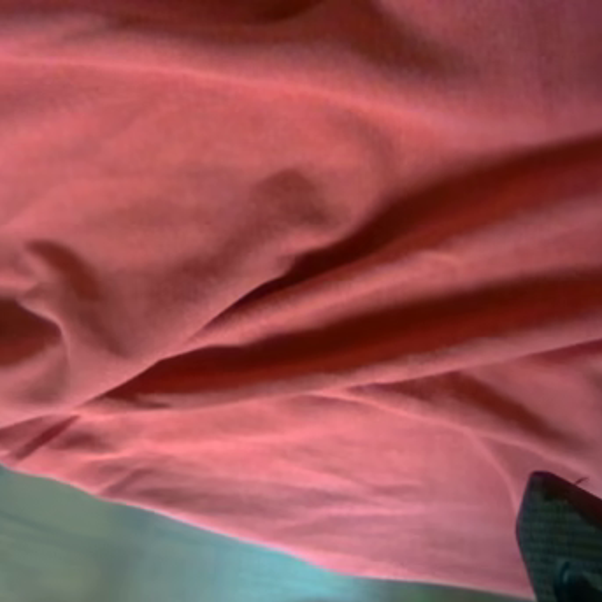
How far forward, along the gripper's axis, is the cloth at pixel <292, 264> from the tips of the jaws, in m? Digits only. 0.099
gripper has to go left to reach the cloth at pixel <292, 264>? No.
